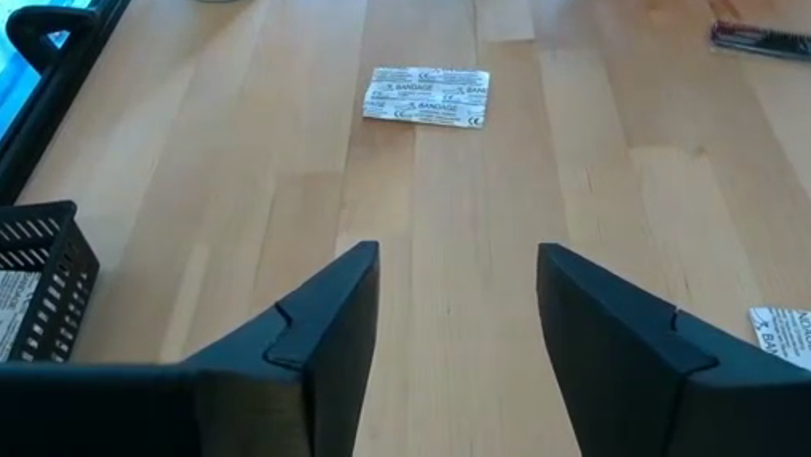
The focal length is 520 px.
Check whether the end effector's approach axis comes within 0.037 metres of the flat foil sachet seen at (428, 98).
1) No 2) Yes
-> 2
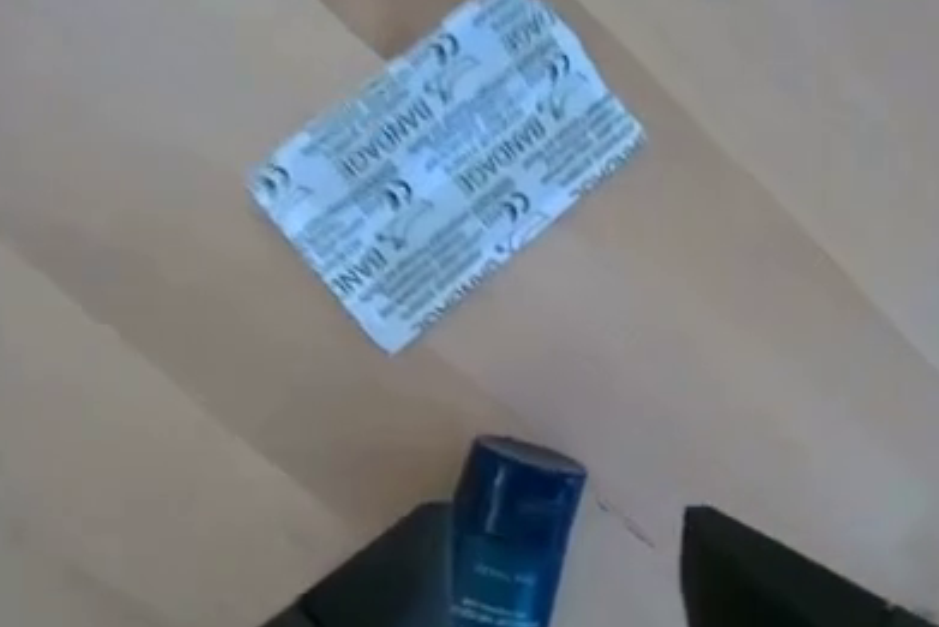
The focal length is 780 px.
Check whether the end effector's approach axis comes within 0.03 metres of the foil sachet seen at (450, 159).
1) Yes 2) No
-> 2
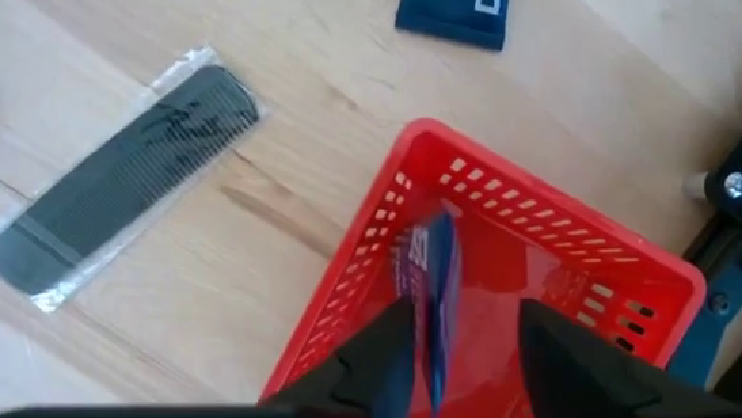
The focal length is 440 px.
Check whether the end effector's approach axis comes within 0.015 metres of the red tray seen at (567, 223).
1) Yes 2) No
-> 2
